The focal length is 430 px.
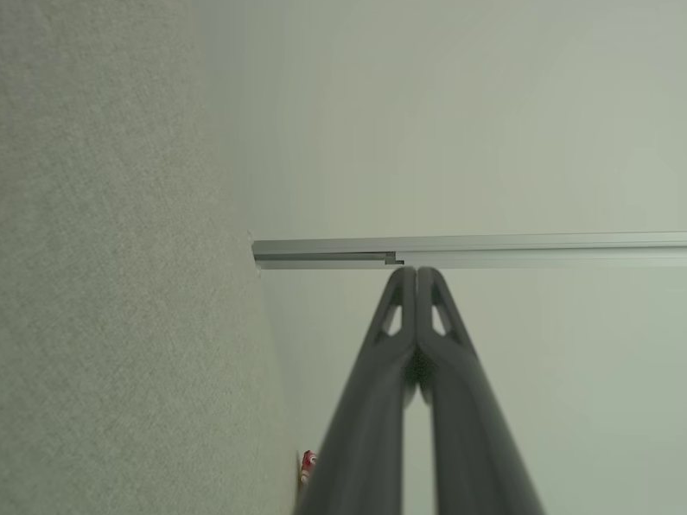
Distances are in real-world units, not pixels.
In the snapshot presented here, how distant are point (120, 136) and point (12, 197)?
3.03 inches

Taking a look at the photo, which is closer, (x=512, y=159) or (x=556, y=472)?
(x=512, y=159)

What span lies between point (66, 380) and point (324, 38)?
21.78 inches

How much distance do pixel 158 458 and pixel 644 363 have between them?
897mm

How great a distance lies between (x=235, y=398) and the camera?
37.6 cm

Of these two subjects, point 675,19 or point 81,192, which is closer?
point 81,192

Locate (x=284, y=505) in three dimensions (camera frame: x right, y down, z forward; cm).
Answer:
(-6.3, 27.4, 48.8)

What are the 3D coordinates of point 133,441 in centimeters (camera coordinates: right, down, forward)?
(-11.2, 9.9, 25.2)

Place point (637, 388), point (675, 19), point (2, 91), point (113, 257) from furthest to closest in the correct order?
point (637, 388), point (675, 19), point (113, 257), point (2, 91)

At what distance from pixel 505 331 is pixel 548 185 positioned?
1.006 feet

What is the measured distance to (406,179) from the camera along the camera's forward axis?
2.249ft

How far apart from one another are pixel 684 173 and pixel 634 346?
14.50 inches

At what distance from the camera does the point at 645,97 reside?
0.564 metres

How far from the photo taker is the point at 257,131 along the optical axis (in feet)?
2.259

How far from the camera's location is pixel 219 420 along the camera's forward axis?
34.7 cm

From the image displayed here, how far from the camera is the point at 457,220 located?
705 millimetres

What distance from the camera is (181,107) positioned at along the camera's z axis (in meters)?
0.314

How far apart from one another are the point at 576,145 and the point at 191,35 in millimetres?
556

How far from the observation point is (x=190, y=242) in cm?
31.9

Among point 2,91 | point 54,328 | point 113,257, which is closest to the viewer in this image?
point 2,91

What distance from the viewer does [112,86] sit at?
246 mm

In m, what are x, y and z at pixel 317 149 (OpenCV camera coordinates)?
(-0.039, -0.173, 0.686)

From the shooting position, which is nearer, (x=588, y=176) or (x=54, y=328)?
(x=54, y=328)
